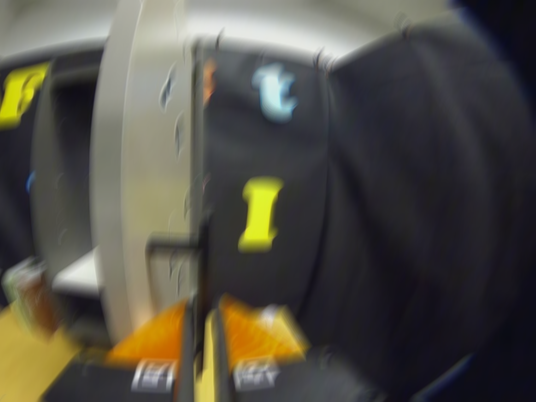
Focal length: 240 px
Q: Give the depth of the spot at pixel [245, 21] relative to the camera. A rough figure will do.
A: Its depth is about 86 centimetres.
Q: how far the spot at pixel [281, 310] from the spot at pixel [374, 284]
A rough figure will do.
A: That's roughly 52 centimetres.
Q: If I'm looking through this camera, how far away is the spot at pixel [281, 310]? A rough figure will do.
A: Estimated at 113 centimetres.
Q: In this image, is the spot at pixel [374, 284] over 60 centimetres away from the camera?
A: Yep
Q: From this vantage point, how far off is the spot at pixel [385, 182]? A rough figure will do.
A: About 84 centimetres from the camera.
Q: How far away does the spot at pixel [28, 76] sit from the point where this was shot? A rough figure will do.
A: The spot at pixel [28, 76] sits about 49 centimetres away.
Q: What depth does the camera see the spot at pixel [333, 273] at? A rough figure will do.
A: Looks like 104 centimetres.
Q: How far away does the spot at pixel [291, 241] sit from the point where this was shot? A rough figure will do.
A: Around 107 centimetres.
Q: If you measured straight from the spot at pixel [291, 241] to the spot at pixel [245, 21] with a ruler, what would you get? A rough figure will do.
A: Estimated: 123 centimetres.
